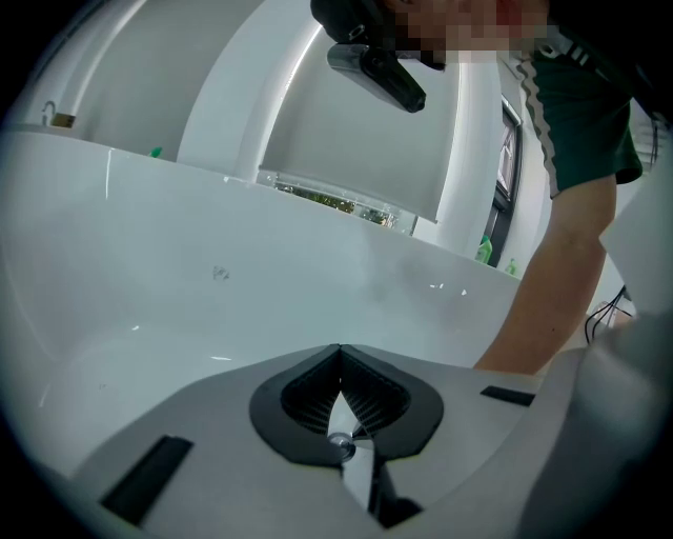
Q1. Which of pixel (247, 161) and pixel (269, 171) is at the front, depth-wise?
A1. pixel (247, 161)

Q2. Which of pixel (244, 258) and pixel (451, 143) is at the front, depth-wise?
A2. pixel (244, 258)

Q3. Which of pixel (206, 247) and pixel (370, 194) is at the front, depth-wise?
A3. pixel (206, 247)

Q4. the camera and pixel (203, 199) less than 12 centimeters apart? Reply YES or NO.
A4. NO

